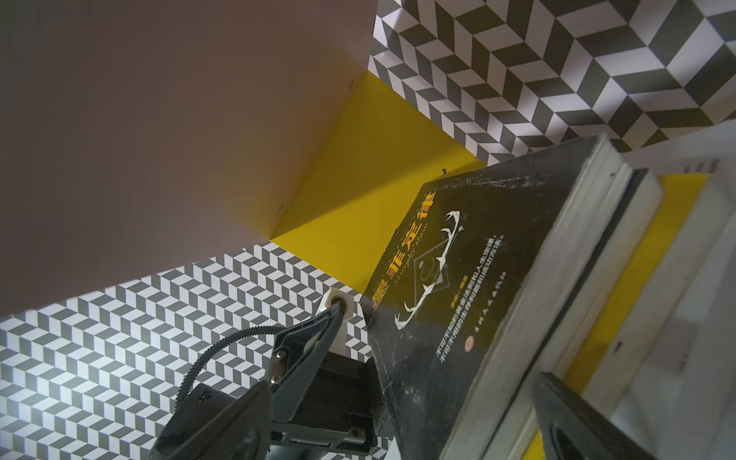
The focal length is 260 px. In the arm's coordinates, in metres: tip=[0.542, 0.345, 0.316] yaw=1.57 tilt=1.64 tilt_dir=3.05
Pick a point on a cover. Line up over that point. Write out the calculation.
Cover: pixel (458, 257)
Where the gripper would land: (421, 409)
Error right in the image ≈ 0.045 m
Error up in the image ≈ 0.045 m
Image right, in the arm's axes = (cos(yaw), sin(yaw)) = (cos(1.57), sin(1.57)) = (0.001, 1.000)
Image up, in the arm's axes = (-sin(yaw), cos(yaw)) = (-1.000, 0.001)
Move = error right * image right + error up * image up = 0.045 * (0.001, 1.000) + 0.045 * (-1.000, 0.001) = (-0.045, 0.045) m
Target = tip + move = (0.542, 0.345) + (-0.045, 0.045) = (0.497, 0.390) m
Distance to move = sqrt((-0.045)^2 + 0.045^2) = 0.064 m
Lined up before the move (within 0.02 m)? 0.064 >= 0.02, so no
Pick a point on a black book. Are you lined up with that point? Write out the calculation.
Black book: pixel (496, 238)
Where the gripper would land: (421, 409)
Error right in the image ≈ 0.063 m
Error up in the image ≈ 0.028 m
Image right, in the arm's axes = (cos(yaw), sin(yaw)) = (cos(1.57), sin(1.57)) = (0.001, 1.000)
Image up, in the arm's axes = (-sin(yaw), cos(yaw)) = (-1.000, 0.001)
Move = error right * image right + error up * image up = 0.063 * (0.001, 1.000) + 0.028 * (-1.000, 0.001) = (-0.028, 0.063) m
Target = tip + move = (0.542, 0.345) + (-0.028, 0.063) = (0.514, 0.408) m
Distance to move = sqrt((-0.028)^2 + 0.063^2) = 0.069 m
Lined up (within 0.02 m)? 0.069 >= 0.02, so no
